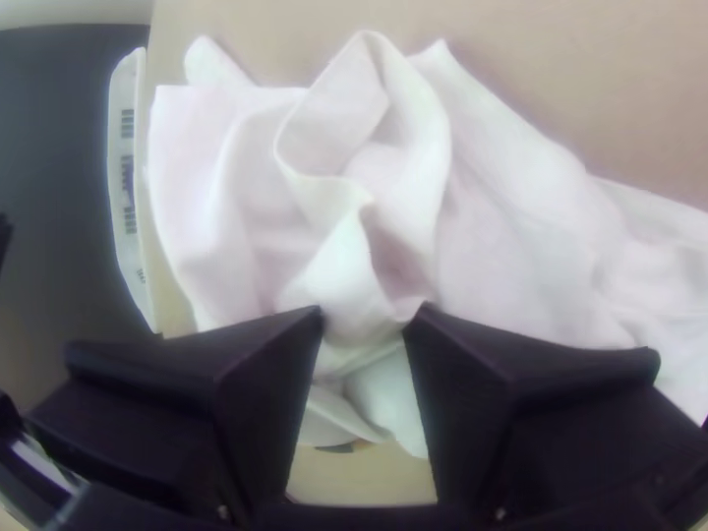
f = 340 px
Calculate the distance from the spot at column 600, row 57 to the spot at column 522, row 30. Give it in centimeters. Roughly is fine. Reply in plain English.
Measured point to point, the spot at column 600, row 57 and the spot at column 522, row 30 are 4 cm apart.

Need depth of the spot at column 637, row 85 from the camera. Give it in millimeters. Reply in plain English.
Along the camera's viewing axis, the spot at column 637, row 85 is 84 mm out.

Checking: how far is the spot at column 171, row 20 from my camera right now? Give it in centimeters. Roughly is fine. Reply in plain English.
The estimated depth of the spot at column 171, row 20 from the camera is 31 cm.

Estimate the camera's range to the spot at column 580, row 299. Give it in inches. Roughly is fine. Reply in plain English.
The estimated depth of the spot at column 580, row 299 from the camera is 4 in.

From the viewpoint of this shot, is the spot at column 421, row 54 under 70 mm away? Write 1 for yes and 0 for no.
0

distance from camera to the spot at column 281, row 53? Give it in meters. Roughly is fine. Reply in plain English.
The spot at column 281, row 53 has a depth from the camera of 0.20 m.

